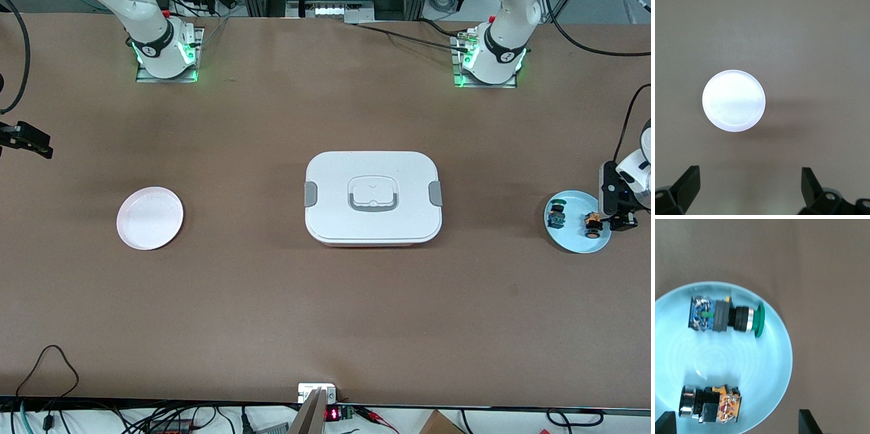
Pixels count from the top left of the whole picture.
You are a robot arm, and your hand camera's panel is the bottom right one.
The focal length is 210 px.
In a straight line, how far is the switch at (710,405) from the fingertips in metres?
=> 0.072 metres
